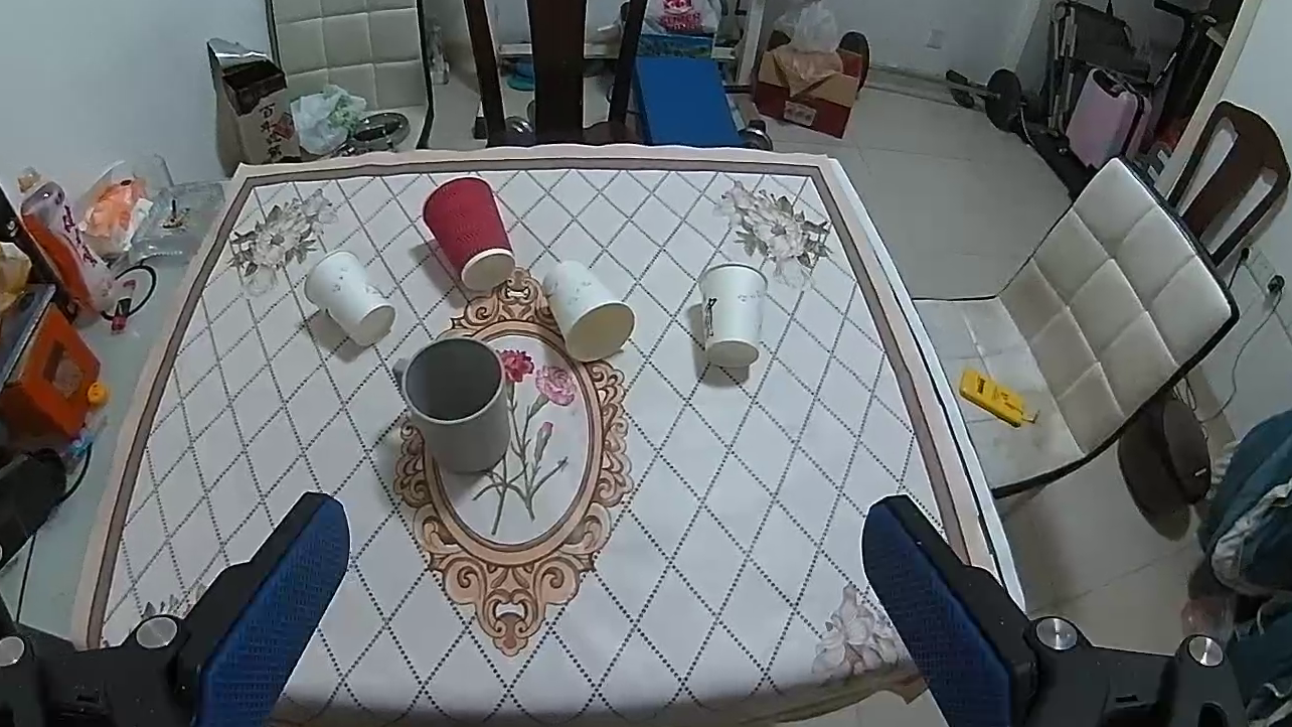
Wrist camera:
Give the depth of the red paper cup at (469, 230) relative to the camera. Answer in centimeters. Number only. 65.2
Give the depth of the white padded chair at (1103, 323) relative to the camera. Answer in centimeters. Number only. 85.6
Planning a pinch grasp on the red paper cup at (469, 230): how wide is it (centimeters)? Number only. 7.8
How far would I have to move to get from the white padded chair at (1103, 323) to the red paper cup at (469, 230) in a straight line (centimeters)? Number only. 107.5
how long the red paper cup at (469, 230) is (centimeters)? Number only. 13.4
